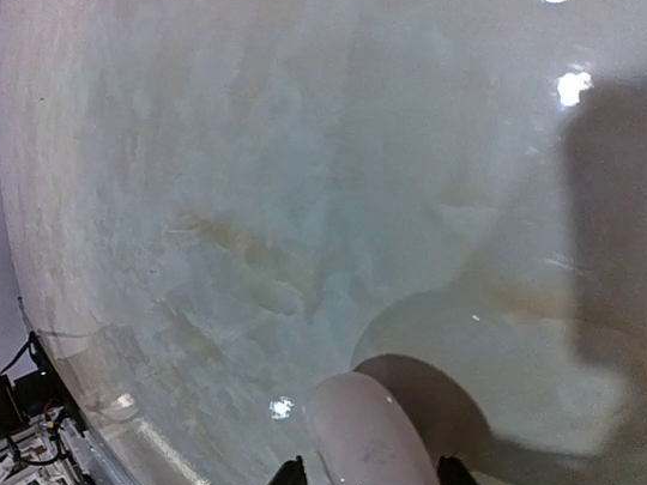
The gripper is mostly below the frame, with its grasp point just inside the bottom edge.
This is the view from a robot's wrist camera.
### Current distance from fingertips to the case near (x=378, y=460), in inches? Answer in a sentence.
Right now, the case near (x=378, y=460) is 0.9 inches from the gripper tips.

